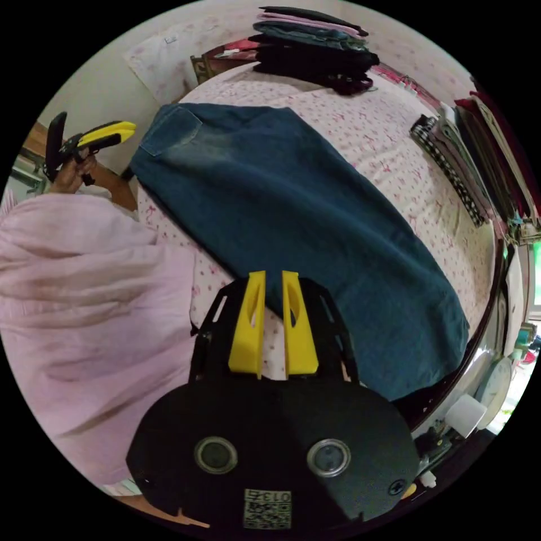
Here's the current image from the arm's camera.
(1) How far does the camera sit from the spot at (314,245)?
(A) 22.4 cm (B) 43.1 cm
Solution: A
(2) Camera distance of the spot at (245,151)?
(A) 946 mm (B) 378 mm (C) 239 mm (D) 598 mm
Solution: C
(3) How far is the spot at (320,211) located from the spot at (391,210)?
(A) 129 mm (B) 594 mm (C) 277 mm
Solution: A
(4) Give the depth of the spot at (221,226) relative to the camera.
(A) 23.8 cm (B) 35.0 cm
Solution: A
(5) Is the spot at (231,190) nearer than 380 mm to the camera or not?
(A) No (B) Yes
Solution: B
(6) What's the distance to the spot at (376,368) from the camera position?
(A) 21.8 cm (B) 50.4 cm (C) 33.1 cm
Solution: A
